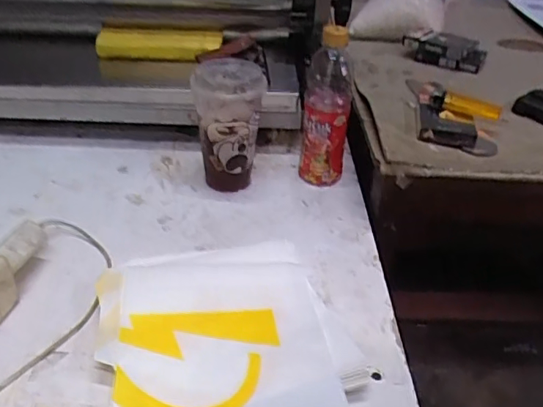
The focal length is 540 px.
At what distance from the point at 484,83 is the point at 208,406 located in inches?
25.99

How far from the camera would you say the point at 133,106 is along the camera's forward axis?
2.532ft

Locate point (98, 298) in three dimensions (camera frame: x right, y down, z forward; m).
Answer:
(-0.160, 0.088, 0.497)

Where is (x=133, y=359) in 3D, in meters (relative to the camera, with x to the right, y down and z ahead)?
(-0.112, 0.126, 0.436)

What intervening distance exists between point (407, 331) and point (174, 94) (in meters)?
0.94

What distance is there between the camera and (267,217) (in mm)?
666

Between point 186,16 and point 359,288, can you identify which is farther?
point 186,16

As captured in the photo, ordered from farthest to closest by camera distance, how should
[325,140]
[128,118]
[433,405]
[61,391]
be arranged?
[433,405]
[128,118]
[325,140]
[61,391]

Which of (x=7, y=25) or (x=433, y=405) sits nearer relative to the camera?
(x=7, y=25)

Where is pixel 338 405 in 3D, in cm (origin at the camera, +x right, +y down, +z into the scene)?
(4.9, 15.0, 40.8)

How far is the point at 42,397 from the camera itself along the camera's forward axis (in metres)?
0.43

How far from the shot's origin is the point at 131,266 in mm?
534

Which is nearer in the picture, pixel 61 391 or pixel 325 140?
pixel 61 391

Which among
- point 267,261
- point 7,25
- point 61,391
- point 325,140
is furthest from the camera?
point 7,25

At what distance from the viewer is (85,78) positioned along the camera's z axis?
0.92m

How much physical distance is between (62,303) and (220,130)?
0.26m

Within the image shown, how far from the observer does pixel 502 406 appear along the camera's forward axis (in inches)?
49.77

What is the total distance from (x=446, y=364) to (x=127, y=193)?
38.68 inches

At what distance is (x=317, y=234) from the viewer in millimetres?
632

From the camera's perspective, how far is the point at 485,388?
1291mm

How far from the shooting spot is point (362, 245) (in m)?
0.61

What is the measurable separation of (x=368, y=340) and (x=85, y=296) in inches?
10.81

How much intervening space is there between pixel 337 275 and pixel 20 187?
1.385ft
